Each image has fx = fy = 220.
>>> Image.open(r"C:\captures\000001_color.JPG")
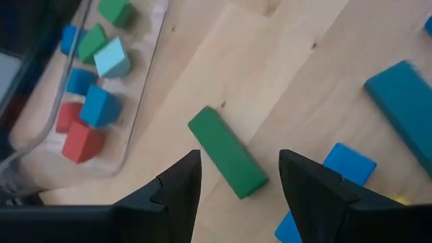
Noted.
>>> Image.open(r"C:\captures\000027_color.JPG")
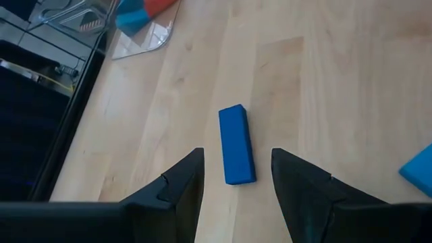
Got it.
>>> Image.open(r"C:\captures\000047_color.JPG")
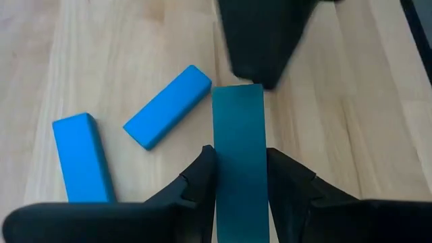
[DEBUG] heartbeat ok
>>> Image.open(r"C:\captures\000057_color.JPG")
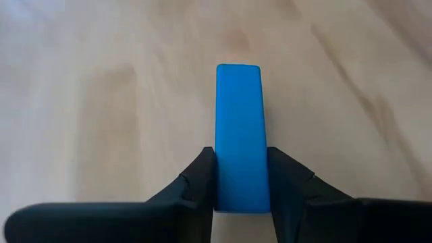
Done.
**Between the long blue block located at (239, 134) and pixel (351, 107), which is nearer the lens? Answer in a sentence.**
The closer one is the long blue block located at (239, 134).

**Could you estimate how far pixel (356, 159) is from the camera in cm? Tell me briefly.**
Close to 11.6 cm.

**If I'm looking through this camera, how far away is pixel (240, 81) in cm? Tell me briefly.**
Depth: 11.6 cm.

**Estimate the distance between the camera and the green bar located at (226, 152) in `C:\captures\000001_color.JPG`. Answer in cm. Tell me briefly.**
Estimated at 17.0 cm.

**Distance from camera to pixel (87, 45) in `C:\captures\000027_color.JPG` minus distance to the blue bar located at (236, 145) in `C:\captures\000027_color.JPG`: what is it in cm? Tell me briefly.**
15.5 cm farther.

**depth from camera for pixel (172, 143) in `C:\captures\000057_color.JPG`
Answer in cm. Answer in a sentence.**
Pixel (172, 143) in `C:\captures\000057_color.JPG` sits about 13.7 cm away.

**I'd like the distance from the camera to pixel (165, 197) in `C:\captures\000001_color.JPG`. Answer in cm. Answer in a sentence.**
The depth is 6.2 cm.

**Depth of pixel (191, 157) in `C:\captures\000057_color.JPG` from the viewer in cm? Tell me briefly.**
Somewhere near 13.1 cm.

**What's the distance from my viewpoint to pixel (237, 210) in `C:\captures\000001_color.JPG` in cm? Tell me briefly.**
Approximately 17.4 cm.

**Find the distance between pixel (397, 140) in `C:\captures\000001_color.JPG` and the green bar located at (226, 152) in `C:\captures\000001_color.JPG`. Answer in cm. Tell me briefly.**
Approximately 11.5 cm.

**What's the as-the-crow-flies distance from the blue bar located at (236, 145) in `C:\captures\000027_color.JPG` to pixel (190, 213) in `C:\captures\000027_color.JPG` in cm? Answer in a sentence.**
My estimate is 12.3 cm.

